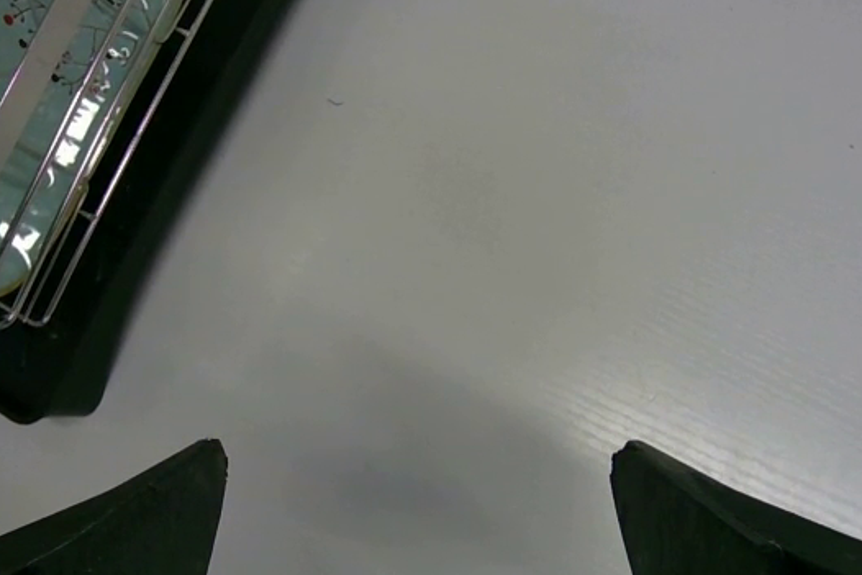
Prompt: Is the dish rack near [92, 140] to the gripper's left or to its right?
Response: Pretty sure it's left.

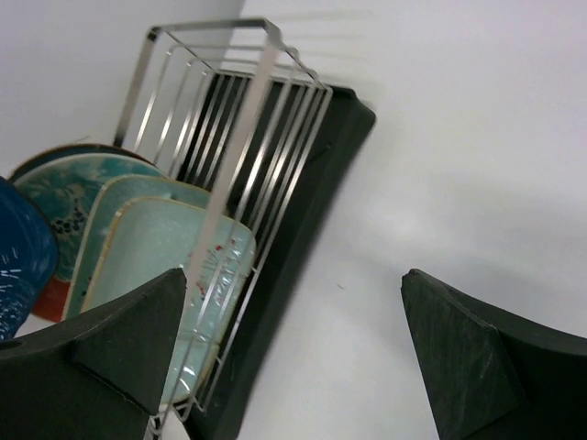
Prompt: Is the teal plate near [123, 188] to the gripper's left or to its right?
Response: Pretty sure it's left.

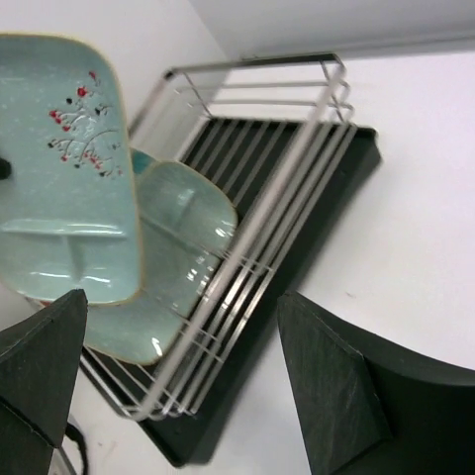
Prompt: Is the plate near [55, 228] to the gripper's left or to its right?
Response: Pretty sure it's left.

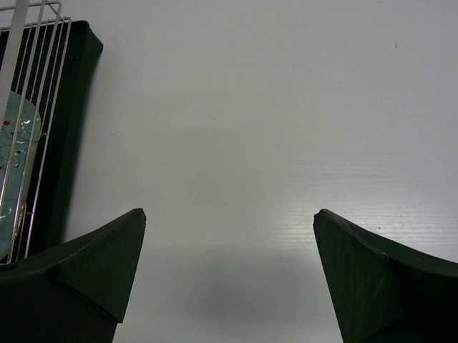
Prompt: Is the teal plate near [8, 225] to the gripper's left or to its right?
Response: Pretty sure it's left.

